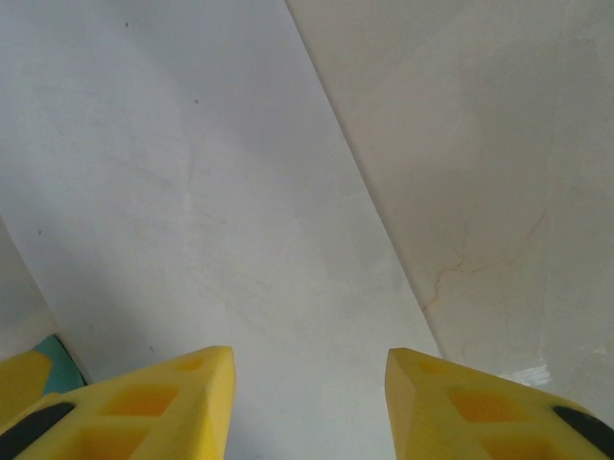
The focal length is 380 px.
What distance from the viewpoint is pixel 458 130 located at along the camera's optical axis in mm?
97

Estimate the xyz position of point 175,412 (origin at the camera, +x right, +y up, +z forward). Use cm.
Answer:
(-2.1, -3.0, 6.1)

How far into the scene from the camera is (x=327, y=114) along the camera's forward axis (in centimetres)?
11.1

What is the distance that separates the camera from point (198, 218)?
0.15 metres

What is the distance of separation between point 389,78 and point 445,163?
2.7cm

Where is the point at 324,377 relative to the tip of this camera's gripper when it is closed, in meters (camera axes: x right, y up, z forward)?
(0.006, -0.022, 0.048)

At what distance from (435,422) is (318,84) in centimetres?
9.0

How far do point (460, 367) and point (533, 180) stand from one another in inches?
1.95

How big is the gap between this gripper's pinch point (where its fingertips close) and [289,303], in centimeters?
4.6

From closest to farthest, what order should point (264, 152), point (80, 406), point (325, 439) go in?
point (80, 406) → point (264, 152) → point (325, 439)

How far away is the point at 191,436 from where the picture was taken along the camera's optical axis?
6.3 cm

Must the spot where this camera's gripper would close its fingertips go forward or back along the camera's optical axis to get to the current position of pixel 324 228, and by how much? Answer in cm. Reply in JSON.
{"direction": "forward", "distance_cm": 2.9}

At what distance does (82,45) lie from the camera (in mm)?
148

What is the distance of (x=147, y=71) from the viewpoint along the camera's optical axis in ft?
0.45

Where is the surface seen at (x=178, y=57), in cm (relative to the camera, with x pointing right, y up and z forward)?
(-4.3, 6.0, 12.9)

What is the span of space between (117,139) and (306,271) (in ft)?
0.32

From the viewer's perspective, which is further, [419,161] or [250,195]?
[250,195]

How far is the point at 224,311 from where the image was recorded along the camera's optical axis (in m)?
0.16

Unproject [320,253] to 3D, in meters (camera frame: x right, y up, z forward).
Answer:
(0.005, -0.008, 0.126)

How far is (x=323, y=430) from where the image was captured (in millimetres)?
150

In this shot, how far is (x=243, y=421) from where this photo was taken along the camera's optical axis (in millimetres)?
171

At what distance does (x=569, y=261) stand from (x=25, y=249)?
0.849ft

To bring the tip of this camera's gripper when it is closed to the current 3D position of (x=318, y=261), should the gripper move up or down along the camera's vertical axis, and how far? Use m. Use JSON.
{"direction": "up", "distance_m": 0.023}

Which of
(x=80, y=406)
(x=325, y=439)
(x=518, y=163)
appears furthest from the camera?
(x=325, y=439)

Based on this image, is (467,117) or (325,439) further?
(325,439)
